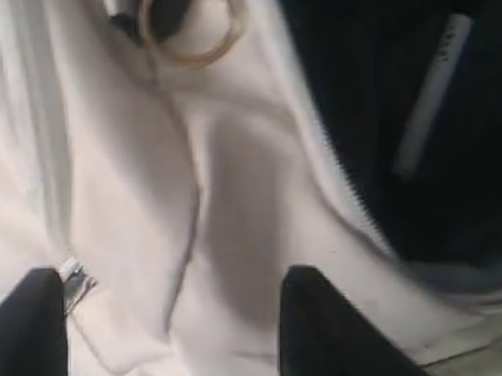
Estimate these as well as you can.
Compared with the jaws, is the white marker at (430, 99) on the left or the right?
Going by the photo, right.

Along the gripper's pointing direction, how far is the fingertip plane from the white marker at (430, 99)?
0.264 m in the pointing direction.

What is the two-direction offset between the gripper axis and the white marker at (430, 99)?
Go 0.139 m right and 0.051 m down.

